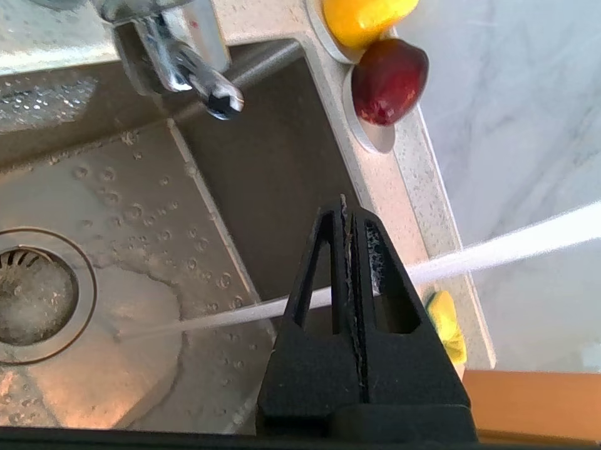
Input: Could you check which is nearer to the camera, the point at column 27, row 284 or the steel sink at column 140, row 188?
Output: Should be the point at column 27, row 284.
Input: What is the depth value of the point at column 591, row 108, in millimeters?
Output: Approximately 414 mm.
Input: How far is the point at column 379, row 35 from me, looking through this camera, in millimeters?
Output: It's roughly 419 mm from the lens.
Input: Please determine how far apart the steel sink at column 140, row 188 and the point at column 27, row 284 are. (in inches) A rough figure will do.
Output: roughly 6 in
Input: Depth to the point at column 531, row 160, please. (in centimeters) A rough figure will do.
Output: It's roughly 46 cm from the lens.
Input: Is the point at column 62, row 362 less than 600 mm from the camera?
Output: yes
